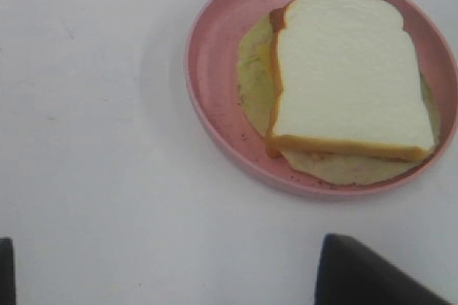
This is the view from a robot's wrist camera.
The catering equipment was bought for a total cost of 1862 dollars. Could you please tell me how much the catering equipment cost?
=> 1862 dollars
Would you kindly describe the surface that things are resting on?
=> Things are resting on a plain, whitish flat surface.
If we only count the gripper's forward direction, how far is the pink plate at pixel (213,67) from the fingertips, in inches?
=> 11.9 inches.
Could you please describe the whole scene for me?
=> A pink round plate sits on a pale surface towards the upper right of the view. On it is a slice of white bread with a brown crust, lying on top of a flat, yellowish-beige layer. Dark gripper parts are visible along the bottom edge, and the rest of the surface is mostly empty.
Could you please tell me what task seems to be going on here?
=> Making a sandwich
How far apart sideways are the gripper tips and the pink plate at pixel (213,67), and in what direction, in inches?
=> 1.7 inches right.
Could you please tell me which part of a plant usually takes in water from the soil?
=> The roots usually take in water from the soil.
